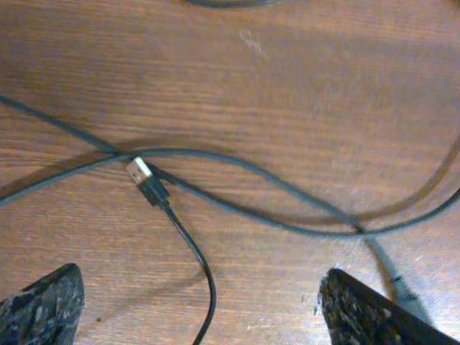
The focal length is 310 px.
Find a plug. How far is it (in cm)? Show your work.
Location: (149, 186)
Endpoints: (131, 162), (165, 204)
Span in pixels = √((165 - 131)² + (204 - 162)²) = 54 px
Physical span ≈ 3.3 cm
Distance from the camera = focal length × physical span / span in pixels = 310 × 3.3 / 54 = 18.9 cm
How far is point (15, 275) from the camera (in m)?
0.186
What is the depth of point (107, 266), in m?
0.189
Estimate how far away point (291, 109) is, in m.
0.196
